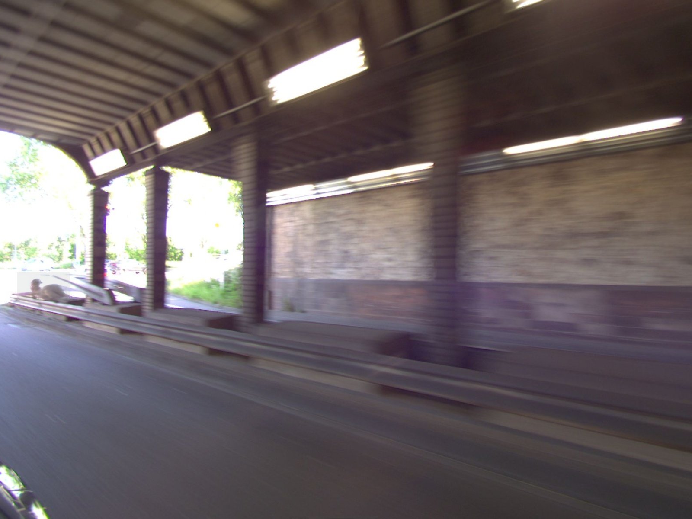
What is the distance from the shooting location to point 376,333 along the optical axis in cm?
1206

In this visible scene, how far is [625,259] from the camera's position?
8782mm

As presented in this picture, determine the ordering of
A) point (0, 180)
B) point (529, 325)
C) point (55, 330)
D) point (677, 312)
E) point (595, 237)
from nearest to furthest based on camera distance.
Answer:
1. point (677, 312)
2. point (595, 237)
3. point (529, 325)
4. point (55, 330)
5. point (0, 180)

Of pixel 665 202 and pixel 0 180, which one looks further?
pixel 0 180

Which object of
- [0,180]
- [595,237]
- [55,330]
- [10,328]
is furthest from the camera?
[0,180]

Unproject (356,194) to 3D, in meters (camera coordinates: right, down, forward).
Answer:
(0.33, -1.96, 13.35)

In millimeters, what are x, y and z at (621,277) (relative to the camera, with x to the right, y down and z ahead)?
(5634, 354, 8842)

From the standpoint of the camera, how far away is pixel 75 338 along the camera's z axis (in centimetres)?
958

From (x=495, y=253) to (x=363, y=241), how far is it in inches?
163

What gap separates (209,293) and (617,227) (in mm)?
17428

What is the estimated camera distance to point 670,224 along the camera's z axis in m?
8.33

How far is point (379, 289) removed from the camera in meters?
12.7

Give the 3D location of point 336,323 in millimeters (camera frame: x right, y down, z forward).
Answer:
(-277, 1938, 13458)

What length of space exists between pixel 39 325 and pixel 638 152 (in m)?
15.1

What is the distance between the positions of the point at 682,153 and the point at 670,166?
0.28m

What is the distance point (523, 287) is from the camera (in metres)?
10.1

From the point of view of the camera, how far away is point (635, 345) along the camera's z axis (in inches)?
337

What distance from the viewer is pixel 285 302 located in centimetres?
1537

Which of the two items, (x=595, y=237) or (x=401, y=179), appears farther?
(x=401, y=179)

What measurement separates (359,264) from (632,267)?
23.4ft

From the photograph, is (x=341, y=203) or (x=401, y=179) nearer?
(x=401, y=179)

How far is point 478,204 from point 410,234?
210cm

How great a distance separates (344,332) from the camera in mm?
12204
